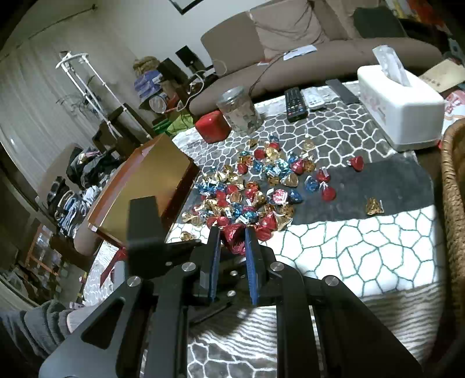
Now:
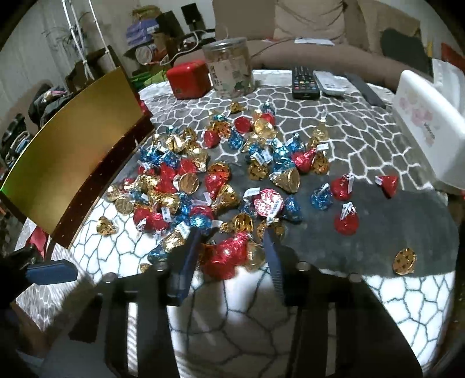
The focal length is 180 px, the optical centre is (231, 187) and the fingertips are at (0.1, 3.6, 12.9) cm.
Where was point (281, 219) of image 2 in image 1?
[290, 203]
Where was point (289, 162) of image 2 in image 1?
[289, 170]
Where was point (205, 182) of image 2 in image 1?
[245, 195]
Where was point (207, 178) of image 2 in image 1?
[246, 192]
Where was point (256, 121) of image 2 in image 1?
[267, 149]
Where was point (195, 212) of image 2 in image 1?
[245, 210]
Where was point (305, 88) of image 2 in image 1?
[295, 112]
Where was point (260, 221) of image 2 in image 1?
[279, 207]
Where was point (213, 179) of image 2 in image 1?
[249, 191]
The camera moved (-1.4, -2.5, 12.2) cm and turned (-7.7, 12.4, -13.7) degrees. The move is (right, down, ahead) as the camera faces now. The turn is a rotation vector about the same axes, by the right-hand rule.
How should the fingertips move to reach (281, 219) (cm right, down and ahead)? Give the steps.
In image 1: (290, 203)
Lens distortion: small
Corrected for the turn = (290, 203) rotated by (7.7, -12.4, 13.7) degrees = (247, 187)
Shift in x = 247 − 281 = -34 px
Pixels from centre = 247 − 231 = 16 px
Depth = (focal length × move right − pixels from centre × move ahead) / shift = (180 × (-1.4) − 16 × 12.2) / (-34) = (-252 − 195.2) / (-34) = -447.2 / (-34) = 13.2 cm
Right of the camera ≈ 3.8 cm
Down from the camera ≈ 2.4 cm
Offset = (right, down, depth) − fingertips = (3.8, 2.4, 13.2) − (0.1, 3.6, 12.9) = (3.7, -1.2, 0.3) cm
Between the fingers? maybe
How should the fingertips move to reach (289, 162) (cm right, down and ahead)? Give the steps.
In image 1: (289, 170)
Lens distortion: small
Corrected for the turn = (289, 170) rotated by (7.7, -12.4, 13.7) degrees = (254, 156)
Shift in x = 254 − 289 = -35 px
Pixels from centre = 254 − 231 = 23 px
Depth = (focal length × move right − pixels from centre × move ahead) / shift = (180 × (-1.4) − 23 × 12.2) / (-35) = (-252 − 280.6) / (-35) = -532.6 / (-35) = 15.2 cm
Right of the camera ≈ 5.2 cm
Down from the camera ≈ -2.2 cm
Offset = (right, down, depth) − fingertips = (5.2, -2.2, 15.2) − (0.1, 3.6, 12.9) = (5.1, -5.8, 2.3) cm
Between the fingers? no
